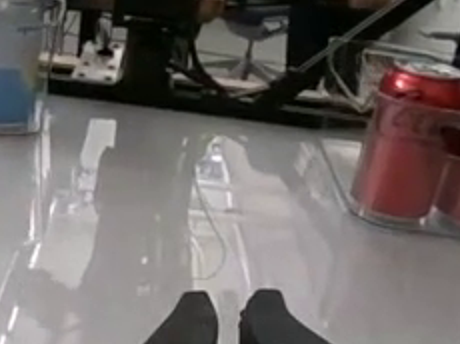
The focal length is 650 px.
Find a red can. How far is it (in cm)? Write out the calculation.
Position in the image: (423, 85)
Opposite edges: (390, 216), (432, 63)
Apparent size = sqrt((432 - 390)^2 + (216 - 63)^2) = 159 px
Actual size ≈ 12.4 cm
Distance = focal length * actual size / apparent size = 650 * 12.4 / 159 = 50.7 cm
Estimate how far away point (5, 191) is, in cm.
49.9
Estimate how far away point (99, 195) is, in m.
0.51
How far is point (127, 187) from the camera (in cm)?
53.7
